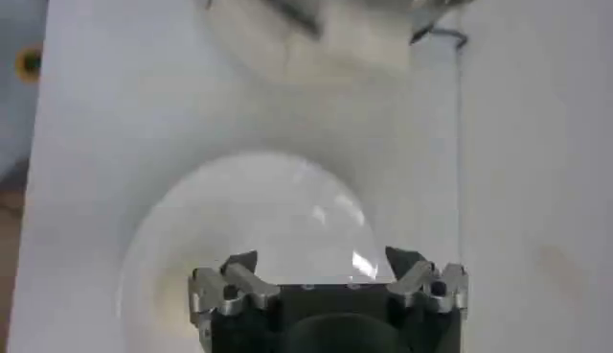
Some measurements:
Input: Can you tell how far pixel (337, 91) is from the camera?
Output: It's about 17.9 in away.
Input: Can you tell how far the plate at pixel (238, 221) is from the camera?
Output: It's about 14.7 in away.
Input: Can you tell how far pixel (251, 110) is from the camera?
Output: It's about 15.7 in away.
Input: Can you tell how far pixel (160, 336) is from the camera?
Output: It's about 13.0 in away.
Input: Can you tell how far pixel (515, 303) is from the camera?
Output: It's about 17.6 in away.
